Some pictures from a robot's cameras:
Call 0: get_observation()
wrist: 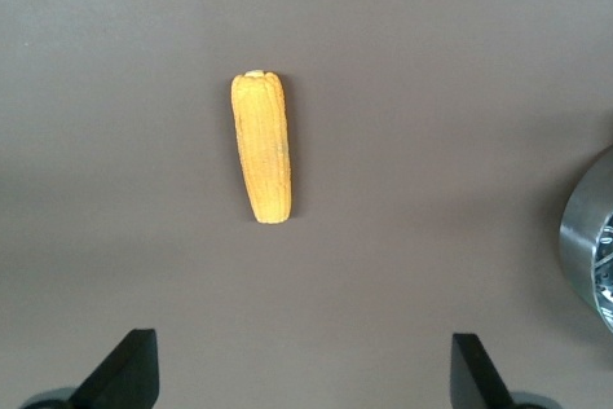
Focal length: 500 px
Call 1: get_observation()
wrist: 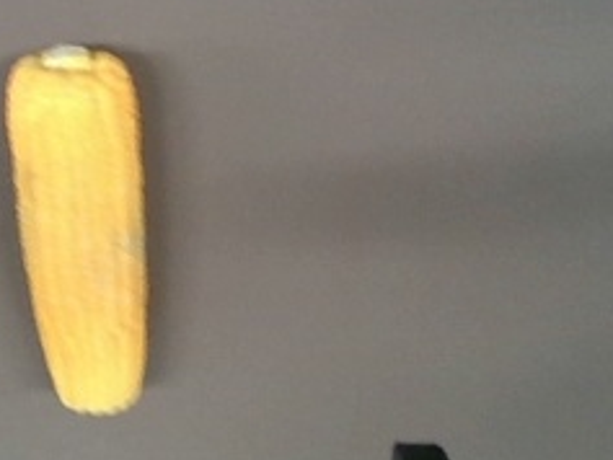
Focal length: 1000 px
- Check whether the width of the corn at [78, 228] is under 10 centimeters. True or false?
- True.
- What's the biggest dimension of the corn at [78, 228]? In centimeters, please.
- 15.7 centimeters.
